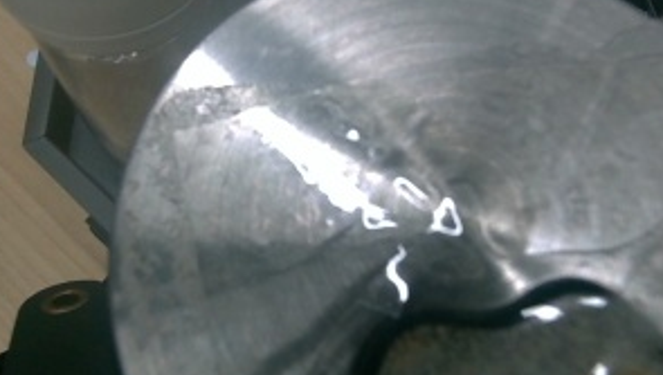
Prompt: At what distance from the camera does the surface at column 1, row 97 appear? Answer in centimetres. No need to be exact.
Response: Estimated at 36 cm.

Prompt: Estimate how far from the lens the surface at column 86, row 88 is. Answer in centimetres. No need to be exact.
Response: About 15 cm from the camera.

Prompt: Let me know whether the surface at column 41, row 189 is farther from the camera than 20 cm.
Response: yes

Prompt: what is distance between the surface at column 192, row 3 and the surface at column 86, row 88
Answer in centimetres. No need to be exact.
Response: ~5 cm

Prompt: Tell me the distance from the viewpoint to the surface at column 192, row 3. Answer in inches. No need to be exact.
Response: About 5 in.

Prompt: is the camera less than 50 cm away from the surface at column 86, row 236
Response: yes

